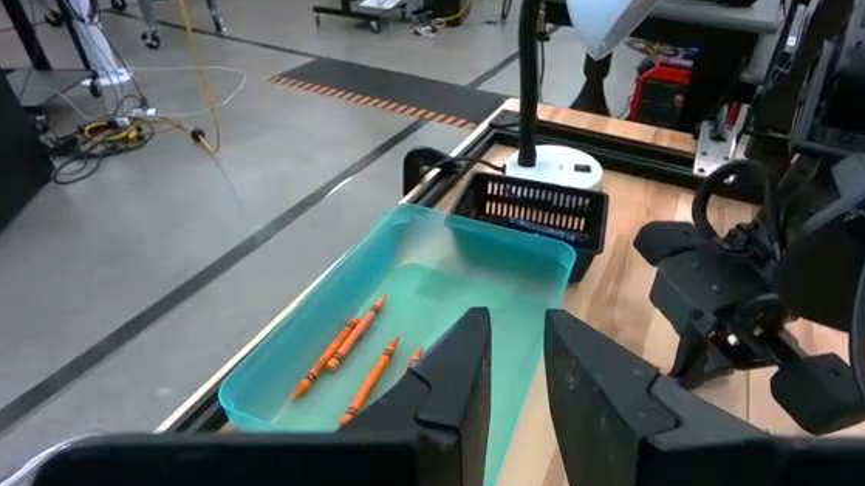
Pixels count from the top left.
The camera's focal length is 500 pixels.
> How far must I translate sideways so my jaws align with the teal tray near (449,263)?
36 millimeters to the left
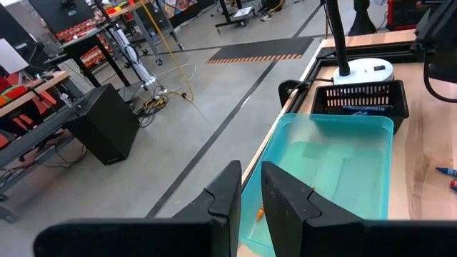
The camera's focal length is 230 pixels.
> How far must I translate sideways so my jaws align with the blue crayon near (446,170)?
301 millimeters to the right
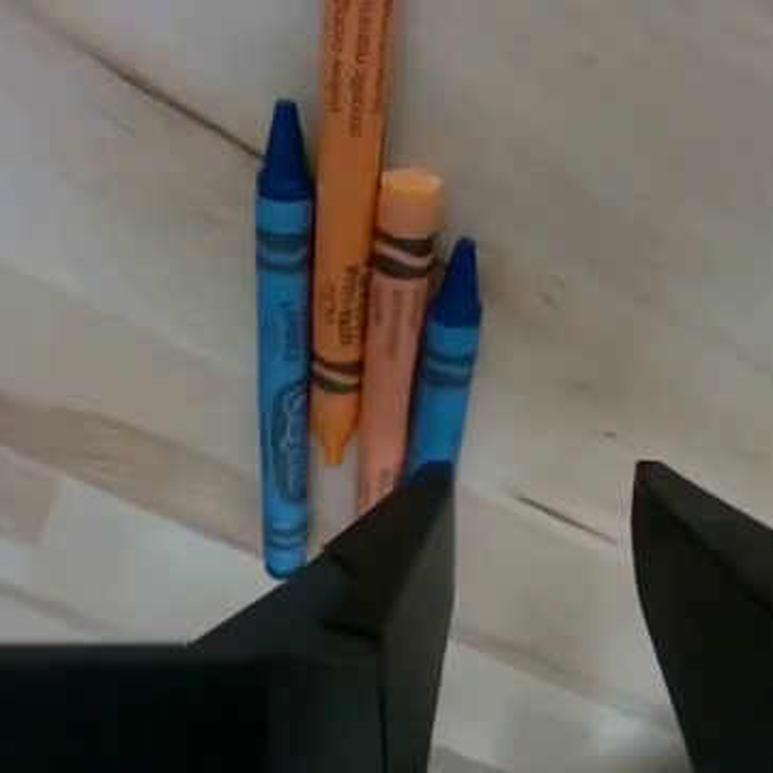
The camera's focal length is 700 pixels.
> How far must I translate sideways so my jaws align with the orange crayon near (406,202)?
22 millimeters to the left
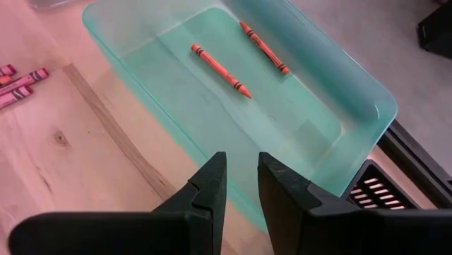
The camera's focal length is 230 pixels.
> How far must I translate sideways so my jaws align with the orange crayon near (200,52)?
39 millimeters to the left
